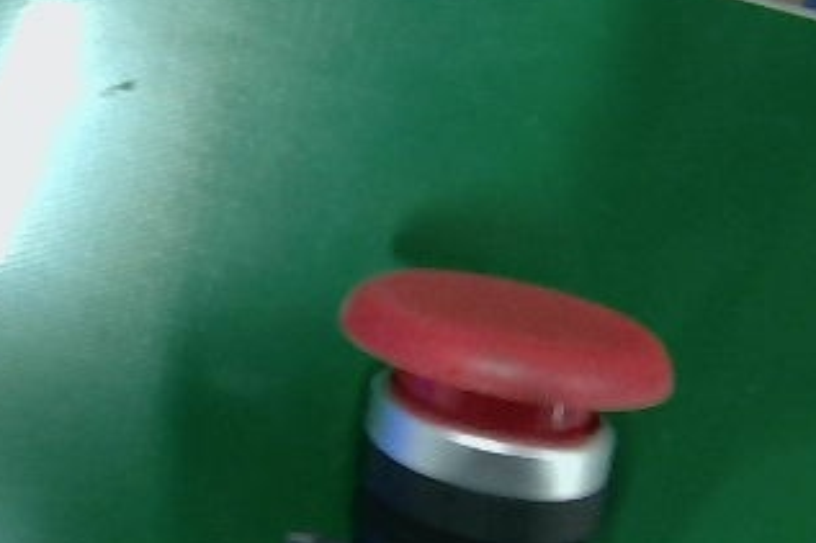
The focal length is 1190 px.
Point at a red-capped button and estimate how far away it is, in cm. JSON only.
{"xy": [549, 356], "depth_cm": 13.6}
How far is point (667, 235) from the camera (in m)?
0.17
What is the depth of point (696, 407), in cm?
17.2
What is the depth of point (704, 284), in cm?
16.8
